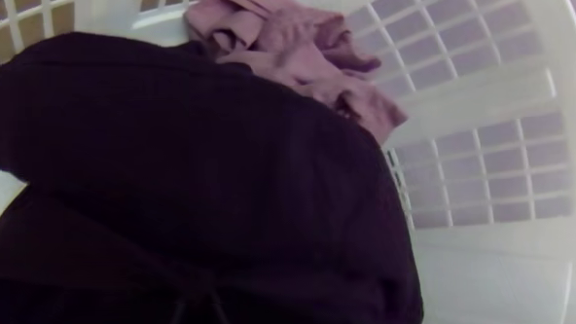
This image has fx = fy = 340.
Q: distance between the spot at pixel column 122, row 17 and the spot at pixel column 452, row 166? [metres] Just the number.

0.28

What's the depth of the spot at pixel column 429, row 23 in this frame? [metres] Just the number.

0.23

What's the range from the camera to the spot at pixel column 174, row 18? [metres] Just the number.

0.23

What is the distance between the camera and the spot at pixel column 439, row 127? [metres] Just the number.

0.26

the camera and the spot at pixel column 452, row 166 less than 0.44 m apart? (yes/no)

Yes.

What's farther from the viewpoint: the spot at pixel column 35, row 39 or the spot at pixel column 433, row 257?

spot at pixel column 433, row 257

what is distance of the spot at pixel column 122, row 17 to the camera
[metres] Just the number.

0.19

